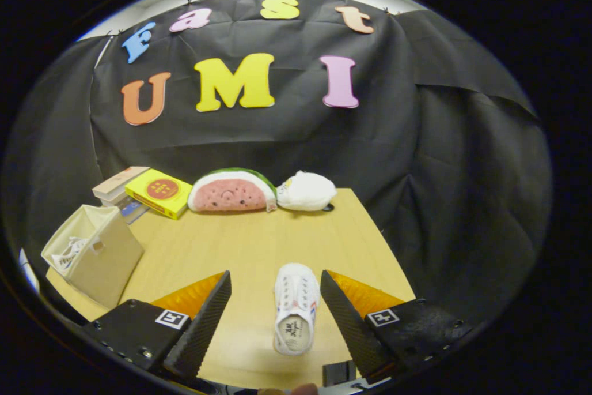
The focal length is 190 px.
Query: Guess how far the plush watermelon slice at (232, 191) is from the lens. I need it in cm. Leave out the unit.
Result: 56.6
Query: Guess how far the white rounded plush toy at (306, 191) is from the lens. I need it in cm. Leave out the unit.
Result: 55.4
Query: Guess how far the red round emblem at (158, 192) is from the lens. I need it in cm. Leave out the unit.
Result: 58.1
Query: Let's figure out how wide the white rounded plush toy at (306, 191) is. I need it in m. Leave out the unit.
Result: 0.195
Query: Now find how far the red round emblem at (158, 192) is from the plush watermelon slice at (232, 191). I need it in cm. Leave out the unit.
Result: 30.2
